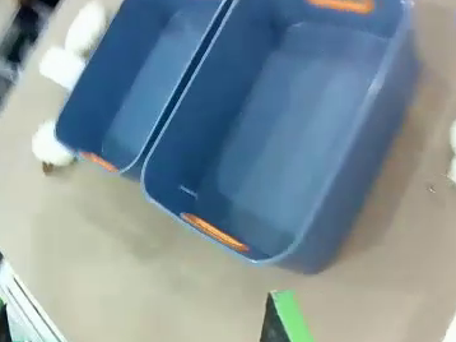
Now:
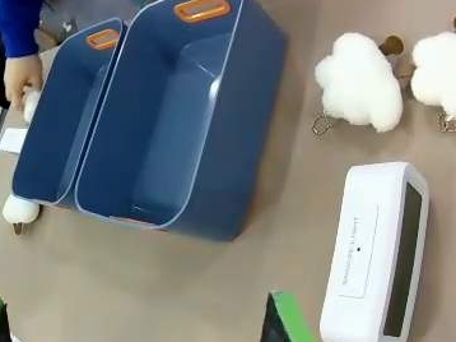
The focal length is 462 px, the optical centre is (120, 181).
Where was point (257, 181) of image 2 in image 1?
[354, 219]
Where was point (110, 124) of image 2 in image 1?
[196, 98]
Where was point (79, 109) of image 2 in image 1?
[145, 53]
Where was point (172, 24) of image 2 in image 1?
[295, 1]
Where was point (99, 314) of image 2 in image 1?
[133, 299]
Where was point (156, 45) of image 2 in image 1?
[263, 16]
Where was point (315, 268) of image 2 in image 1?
[394, 338]
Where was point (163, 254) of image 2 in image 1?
[223, 260]
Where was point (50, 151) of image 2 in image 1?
[104, 95]
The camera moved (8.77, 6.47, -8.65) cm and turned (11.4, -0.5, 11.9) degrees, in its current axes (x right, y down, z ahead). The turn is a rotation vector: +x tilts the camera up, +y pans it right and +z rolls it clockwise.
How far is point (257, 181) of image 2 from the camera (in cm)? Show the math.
Same point in image 1: (354, 219)
Lens distortion: too large to triangulate
Estimated depth ≈ 46.5 cm
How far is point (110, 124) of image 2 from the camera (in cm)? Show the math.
Same point in image 1: (196, 98)
Lens distortion: small
With the camera's turn undone = (196, 98) rotated by (-11.4, 0.5, -11.9) degrees = (190, 176)
Disparity in x = 190 - 110 = 80 px
Pixels from centre = 190 - 120 = 70 px
Depth = (focal length × move right - pixels from centre × move ahead) / disparity = (462 × 8.77 - 70 × (-8.65)) / 80 = (4051.74 - (-605.5)) / 80 = 4657.24 / 80 = 58.2 cm
